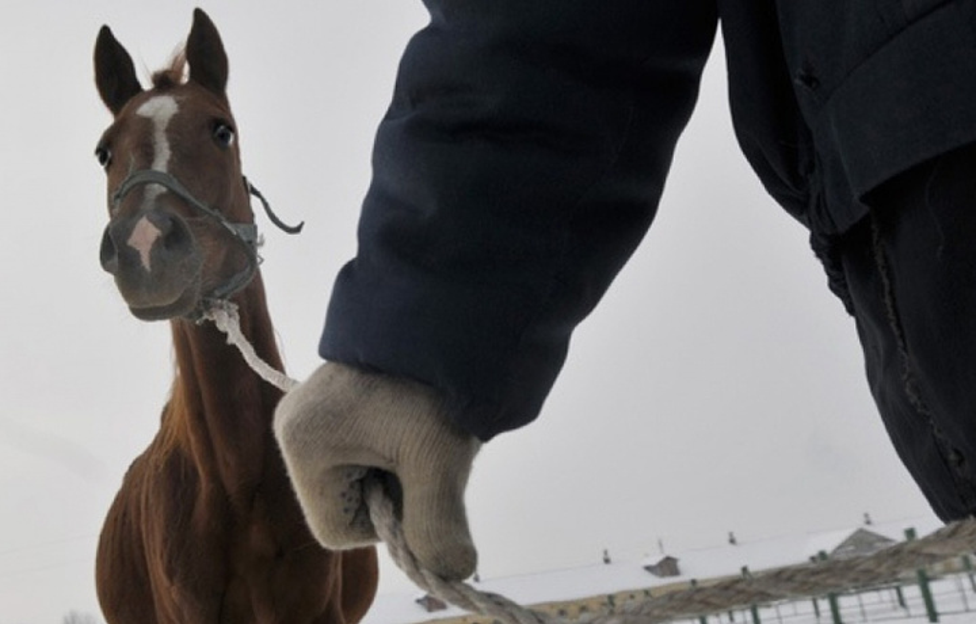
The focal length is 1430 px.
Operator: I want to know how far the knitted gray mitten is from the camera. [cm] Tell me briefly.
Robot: 70.2 cm.
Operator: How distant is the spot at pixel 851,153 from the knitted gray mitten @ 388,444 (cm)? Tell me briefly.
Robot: Roughly 26.3 cm.
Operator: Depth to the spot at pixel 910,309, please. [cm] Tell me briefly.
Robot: It's about 68.2 cm away.
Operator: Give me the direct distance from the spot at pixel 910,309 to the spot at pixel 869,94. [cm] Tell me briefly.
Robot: The distance is about 10.4 cm.
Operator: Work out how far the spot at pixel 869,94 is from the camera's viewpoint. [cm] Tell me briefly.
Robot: I'd estimate 67.6 cm.
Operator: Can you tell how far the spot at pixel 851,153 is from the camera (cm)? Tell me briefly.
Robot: Depth: 68.1 cm.
